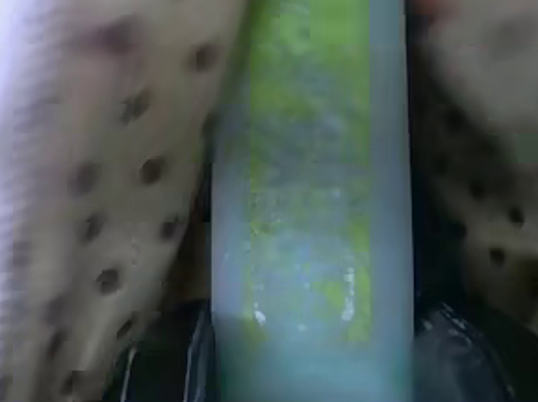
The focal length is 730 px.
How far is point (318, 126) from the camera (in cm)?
8.1
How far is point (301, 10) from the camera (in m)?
0.080
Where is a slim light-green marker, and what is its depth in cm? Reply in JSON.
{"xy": [308, 176], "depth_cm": 8.2}
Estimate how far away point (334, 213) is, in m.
0.082
